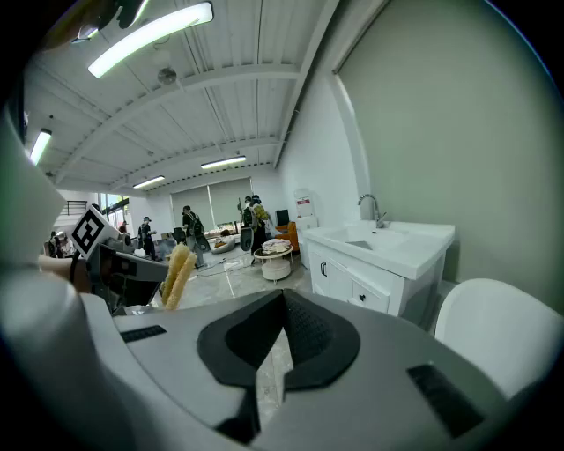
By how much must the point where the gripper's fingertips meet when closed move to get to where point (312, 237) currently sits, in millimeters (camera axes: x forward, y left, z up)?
(1006, -253, -62)

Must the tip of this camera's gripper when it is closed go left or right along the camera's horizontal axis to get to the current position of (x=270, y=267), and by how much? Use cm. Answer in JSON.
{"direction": "left", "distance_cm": 19.9}

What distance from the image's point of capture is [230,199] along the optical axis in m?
4.44

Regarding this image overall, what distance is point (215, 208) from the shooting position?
435.5 cm

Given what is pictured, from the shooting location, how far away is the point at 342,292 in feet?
2.54

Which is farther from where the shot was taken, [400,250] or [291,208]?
[291,208]

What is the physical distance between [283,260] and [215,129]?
9.477 ft

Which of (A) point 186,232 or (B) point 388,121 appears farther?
(A) point 186,232

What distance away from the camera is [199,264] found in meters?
3.05

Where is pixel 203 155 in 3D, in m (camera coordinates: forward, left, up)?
(2.764, 1.958, 1.672)

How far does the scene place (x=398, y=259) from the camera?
38.0 cm

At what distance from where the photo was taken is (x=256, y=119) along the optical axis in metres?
2.24

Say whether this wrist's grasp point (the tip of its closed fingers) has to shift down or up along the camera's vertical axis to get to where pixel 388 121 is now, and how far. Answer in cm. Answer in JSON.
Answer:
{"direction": "up", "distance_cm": 89.2}

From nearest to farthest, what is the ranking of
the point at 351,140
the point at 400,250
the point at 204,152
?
1. the point at 400,250
2. the point at 351,140
3. the point at 204,152

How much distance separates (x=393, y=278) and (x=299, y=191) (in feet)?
6.35

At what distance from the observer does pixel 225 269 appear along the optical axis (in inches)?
106.68

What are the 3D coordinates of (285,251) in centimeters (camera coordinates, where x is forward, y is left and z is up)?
(192.8, -2.5, -40.5)

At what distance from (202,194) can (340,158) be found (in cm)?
457.3

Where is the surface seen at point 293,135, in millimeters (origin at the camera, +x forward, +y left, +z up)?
(2466, -217, 1840)

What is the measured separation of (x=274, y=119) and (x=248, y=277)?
3.16m

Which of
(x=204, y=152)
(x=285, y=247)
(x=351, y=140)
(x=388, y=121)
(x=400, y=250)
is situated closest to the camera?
(x=400, y=250)

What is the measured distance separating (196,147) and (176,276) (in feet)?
12.11

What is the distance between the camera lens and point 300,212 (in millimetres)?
2226

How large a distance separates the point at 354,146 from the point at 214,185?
4.50m

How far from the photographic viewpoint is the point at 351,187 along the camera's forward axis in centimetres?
122.7

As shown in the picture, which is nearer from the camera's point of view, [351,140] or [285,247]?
[351,140]

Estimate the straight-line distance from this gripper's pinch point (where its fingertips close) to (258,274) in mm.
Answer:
2417
